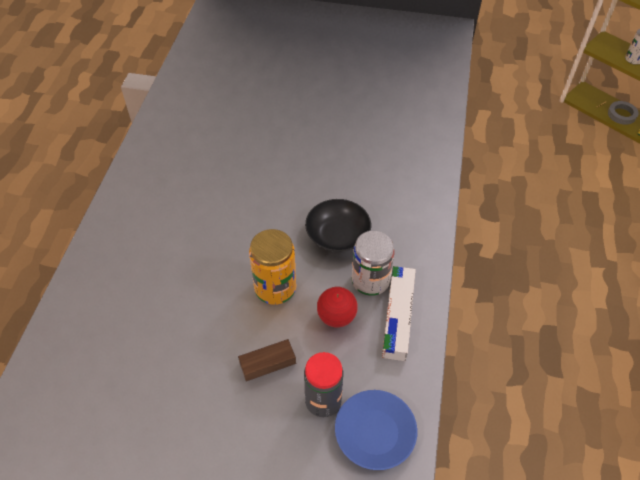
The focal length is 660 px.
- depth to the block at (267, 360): 4.1 ft
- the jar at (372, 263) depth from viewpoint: 4.2 ft
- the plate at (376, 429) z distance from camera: 4.0 ft
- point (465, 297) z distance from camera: 7.2 ft
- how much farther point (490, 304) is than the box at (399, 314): 2.8 ft
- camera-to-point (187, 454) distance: 3.9 ft
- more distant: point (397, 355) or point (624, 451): point (624, 451)
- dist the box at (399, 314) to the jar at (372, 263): 0.4 ft
